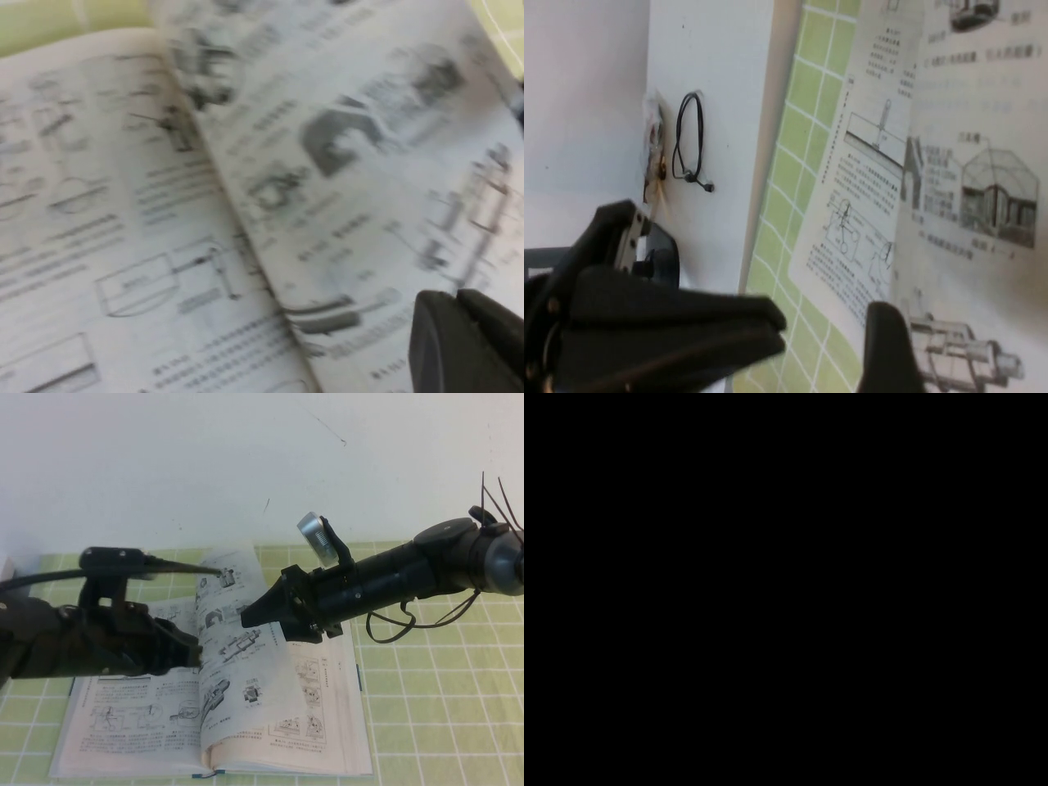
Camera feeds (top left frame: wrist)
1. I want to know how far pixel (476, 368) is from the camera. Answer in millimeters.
about 78 millimeters
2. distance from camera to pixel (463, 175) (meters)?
about 0.196 meters
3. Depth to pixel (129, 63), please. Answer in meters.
about 0.273 meters
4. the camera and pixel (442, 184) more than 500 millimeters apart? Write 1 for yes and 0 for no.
0
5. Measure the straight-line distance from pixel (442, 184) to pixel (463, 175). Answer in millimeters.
about 9 millimeters
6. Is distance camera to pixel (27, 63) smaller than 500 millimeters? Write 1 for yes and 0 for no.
1
